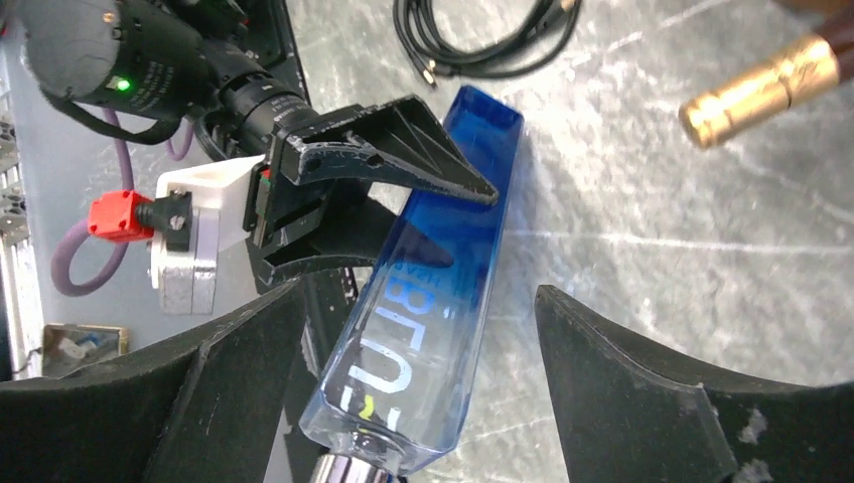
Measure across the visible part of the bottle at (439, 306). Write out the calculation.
Physical size ≈ 5.7 cm
Edges: (372, 274), (482, 326)
Size in the image = √((482 - 372)² + (326 - 274)²) = 122 px
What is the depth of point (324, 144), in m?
0.202
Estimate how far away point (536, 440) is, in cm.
37.2
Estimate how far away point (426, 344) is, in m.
0.190
